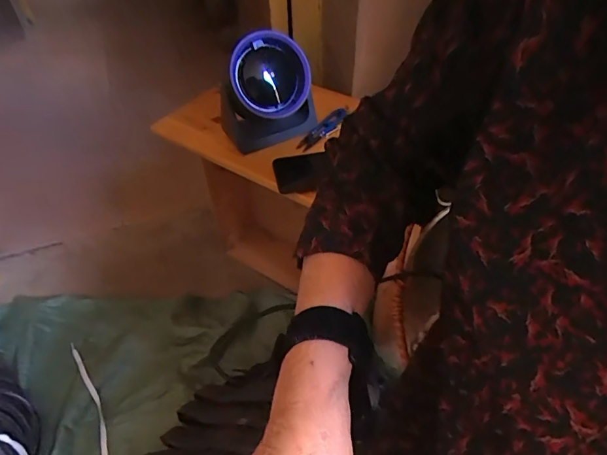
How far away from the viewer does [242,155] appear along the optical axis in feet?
2.246

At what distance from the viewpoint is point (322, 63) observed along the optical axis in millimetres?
974

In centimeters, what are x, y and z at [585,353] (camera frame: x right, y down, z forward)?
(12.5, 5.6, 19.3)

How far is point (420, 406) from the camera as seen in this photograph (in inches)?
12.92

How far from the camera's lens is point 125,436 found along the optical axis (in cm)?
75.9

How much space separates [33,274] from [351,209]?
1033 mm

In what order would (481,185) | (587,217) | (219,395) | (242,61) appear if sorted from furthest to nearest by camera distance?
(219,395) > (242,61) > (481,185) > (587,217)

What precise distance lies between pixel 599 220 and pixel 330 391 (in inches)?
5.99

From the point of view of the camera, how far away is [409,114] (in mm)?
293

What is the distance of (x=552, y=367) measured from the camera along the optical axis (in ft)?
0.663

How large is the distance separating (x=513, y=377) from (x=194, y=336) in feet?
2.405

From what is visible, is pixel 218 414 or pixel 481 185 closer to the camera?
pixel 481 185

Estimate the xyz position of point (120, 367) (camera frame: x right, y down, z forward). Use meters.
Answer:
(-0.359, 0.274, 0.858)

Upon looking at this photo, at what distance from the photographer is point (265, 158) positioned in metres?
0.675

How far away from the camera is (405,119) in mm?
297

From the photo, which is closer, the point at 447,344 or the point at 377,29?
the point at 447,344

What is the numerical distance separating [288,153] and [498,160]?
1.590ft

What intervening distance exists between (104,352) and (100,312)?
98 millimetres

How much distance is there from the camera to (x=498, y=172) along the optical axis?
0.727ft

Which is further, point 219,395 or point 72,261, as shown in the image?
point 72,261

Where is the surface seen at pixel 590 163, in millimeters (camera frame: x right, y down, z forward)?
(120, -27, 183)

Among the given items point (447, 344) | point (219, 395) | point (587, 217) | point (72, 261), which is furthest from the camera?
point (72, 261)
